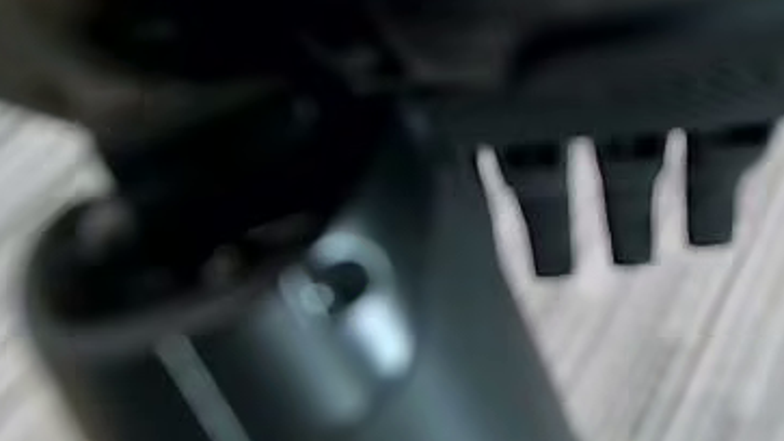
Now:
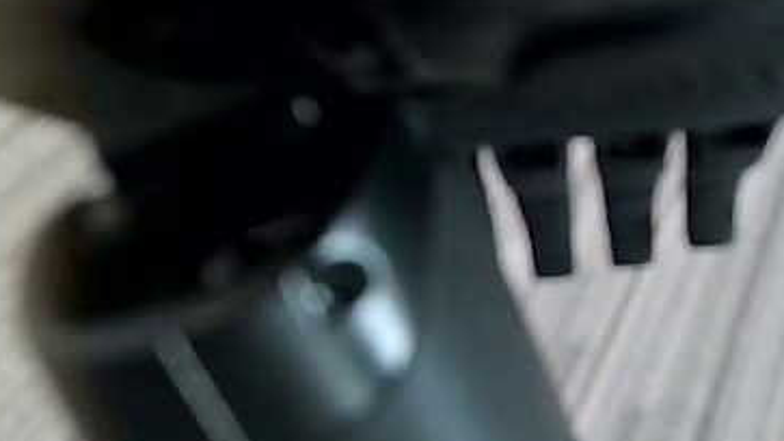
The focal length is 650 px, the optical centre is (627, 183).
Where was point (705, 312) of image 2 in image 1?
out of view
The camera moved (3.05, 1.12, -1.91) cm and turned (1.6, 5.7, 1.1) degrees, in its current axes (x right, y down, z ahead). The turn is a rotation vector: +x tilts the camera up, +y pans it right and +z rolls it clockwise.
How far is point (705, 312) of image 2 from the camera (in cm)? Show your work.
Same point in image 1: out of view, so can't triangulate
Depth: about 61.9 cm
